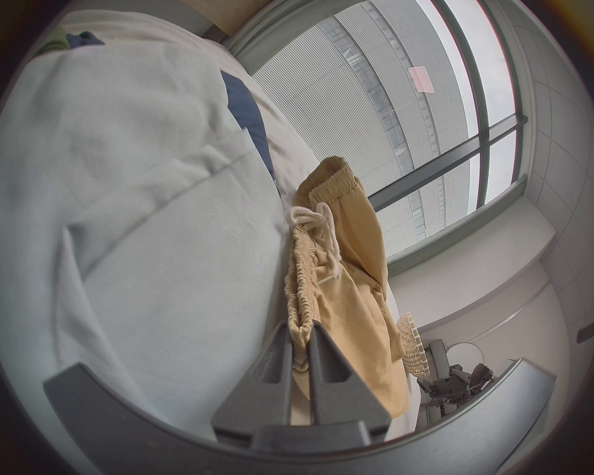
Check the photo: how much farther is the spot at pixel column 300, row 99 than the spot at pixel column 165, row 137? [meters] Answer in JSON.
=> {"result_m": 0.599}
Distance from the spot at pixel column 398, row 220 to the spot at pixel column 200, row 116? [meters] Answer in JSON.
=> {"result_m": 1.784}
Estimate the camera's range to the spot at pixel column 398, row 220. [meters] Answer in JSON.
=> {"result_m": 1.477}
Tell which is farther away: the spot at pixel column 200, row 116 or the spot at pixel column 419, row 215. Answer in JSON.
=> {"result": "spot at pixel column 419, row 215"}
Is the spot at pixel column 419, row 138 more distant from the camera than 0.5m? Answer in JSON.
=> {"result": true}
At what distance from the camera does the spot at pixel column 227, row 287 appear? [meters] Answer in JSON.
=> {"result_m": 0.084}
